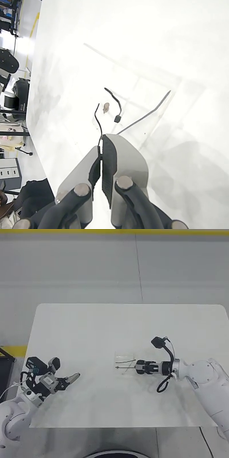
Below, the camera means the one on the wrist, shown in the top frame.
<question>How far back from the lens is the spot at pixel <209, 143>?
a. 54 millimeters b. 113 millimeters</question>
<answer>b</answer>
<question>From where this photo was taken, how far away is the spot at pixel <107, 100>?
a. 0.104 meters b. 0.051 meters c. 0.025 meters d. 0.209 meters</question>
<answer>d</answer>
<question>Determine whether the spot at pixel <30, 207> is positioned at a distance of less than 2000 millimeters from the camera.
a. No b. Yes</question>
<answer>b</answer>
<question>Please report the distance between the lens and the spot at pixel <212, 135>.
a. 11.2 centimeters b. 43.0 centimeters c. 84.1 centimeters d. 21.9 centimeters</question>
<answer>a</answer>
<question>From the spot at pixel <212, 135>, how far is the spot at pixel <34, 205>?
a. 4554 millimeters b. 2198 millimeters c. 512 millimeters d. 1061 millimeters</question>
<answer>d</answer>
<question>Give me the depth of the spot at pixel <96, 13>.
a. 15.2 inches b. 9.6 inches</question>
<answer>b</answer>
